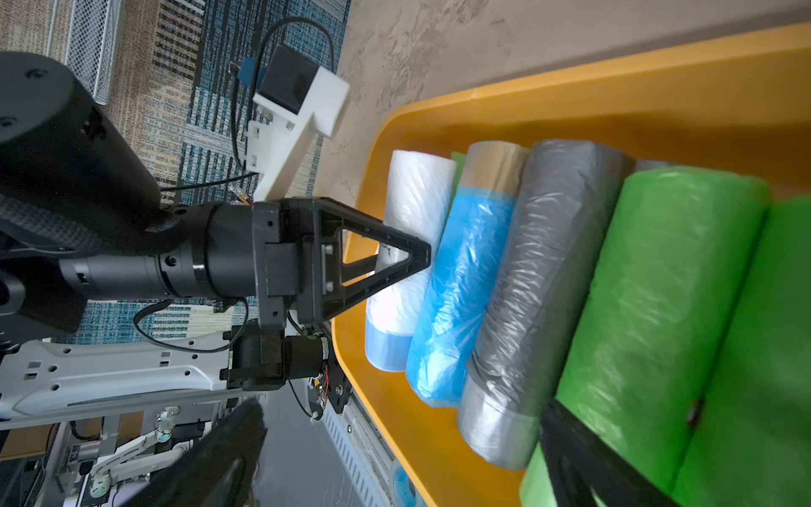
How far is the white roll near <420, 173> in front of your fingers, counting only the direction they point, in cm? Roughly is fine. Use a full sentence.
Along where the gripper points, the separation between its tips and the white roll near <420, 173> is 13 cm.
by how far is the storage box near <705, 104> above or below the gripper axis in the wrist cam image
[cm] Roughly is fine. Use a full sentence.
In the gripper's frame, the storage box sits relative to its pointing line, up or down, at 9 cm up.
How far are the pincers' tips from the blue roll near <477, 227>, in cm? Roughly is fine. Use a full sentence.
Right now, the blue roll near <477, 227> is 11 cm from the gripper tips.
Does the robot need to move its hand up or down, as its camera sees things, to point at the white roll near <420, 173>? Use a full sentence.
Going by the hand-eye camera, the hand must shift toward the white roll near <420, 173> up.
